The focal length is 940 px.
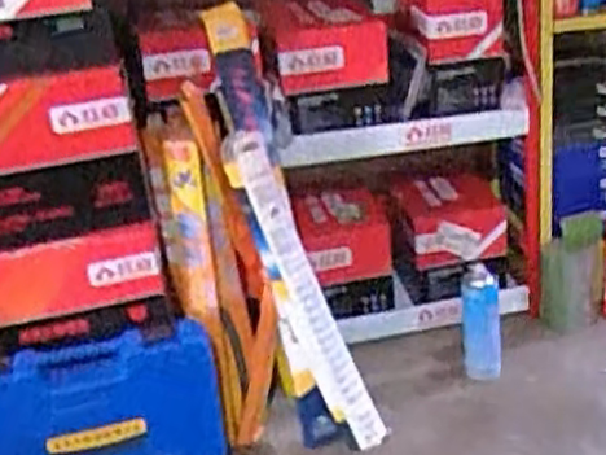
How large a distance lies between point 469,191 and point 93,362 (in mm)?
812

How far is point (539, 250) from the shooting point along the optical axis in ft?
6.401

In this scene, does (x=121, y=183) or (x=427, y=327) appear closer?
(x=121, y=183)

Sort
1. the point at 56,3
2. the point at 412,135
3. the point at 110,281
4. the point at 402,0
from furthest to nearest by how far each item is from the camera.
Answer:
the point at 402,0 > the point at 412,135 > the point at 110,281 > the point at 56,3

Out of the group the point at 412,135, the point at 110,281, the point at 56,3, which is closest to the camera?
the point at 56,3

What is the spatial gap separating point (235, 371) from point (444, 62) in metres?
0.699

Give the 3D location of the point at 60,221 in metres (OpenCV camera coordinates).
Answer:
(-0.386, -0.010, 1.582)

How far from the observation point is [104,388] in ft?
4.932

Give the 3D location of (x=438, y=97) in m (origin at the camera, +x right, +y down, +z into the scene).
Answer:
(0.260, -0.250, 1.797)

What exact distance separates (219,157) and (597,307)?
3.100ft

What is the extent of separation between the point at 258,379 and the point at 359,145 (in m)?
0.472

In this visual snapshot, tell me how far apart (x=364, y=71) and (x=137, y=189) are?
1.550 ft

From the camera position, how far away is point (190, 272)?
166.5cm

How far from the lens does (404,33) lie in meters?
1.812

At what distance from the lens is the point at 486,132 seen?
5.954 ft

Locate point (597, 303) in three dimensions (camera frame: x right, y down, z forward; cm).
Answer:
(64.2, 16.7, 199.3)

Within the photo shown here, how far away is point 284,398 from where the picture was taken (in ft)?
5.514

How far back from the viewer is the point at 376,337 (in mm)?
1928

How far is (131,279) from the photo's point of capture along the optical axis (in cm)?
157.9

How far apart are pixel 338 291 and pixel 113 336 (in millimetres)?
567

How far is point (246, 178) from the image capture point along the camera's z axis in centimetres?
153.8

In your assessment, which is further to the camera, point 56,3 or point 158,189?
point 158,189

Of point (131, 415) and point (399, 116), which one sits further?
point (399, 116)
